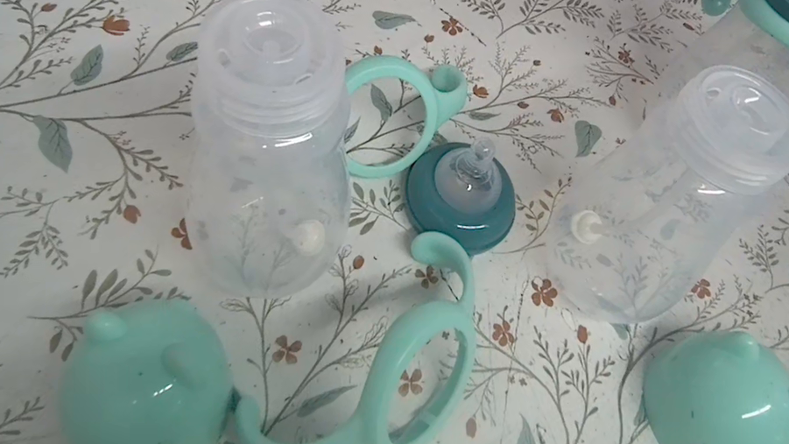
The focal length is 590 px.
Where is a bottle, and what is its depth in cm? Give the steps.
Location: (650, 215)
Edge pixels: (569, 300), (777, 88)
Size in the image = √((777 - 569)² + (300 - 88)²) = 297 px
Physical size ≈ 14.2 cm
Distance = focal length × physical size / size in the image = 590 × 14.2 / 297 = 28.2 cm
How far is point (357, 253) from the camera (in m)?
0.319
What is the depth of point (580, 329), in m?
0.322
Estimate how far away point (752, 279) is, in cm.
36.6
